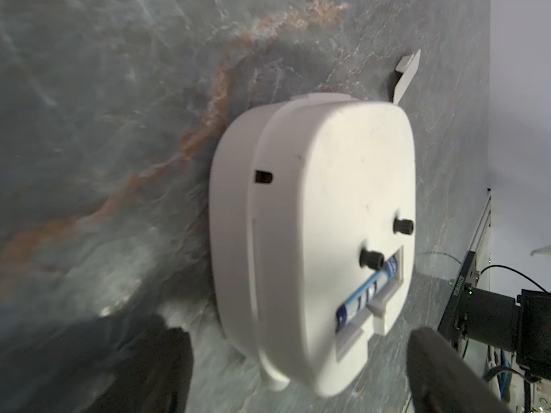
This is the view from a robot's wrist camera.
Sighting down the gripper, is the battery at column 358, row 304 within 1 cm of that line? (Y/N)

N

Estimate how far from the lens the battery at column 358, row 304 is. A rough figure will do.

11 cm

